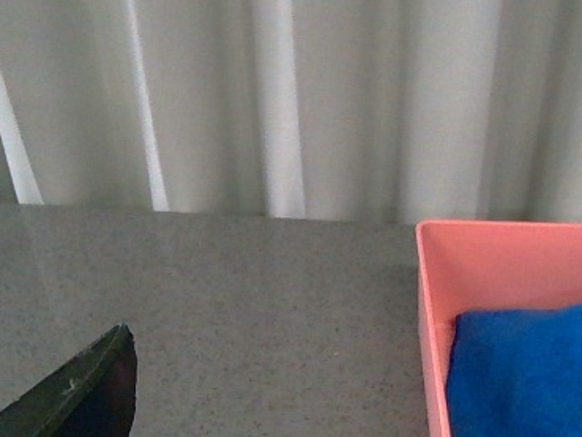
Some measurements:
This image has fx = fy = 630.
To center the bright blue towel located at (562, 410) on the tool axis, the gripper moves 0.142m to the right and 0.254m down.
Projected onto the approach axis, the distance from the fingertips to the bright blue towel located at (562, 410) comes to 0.215m.
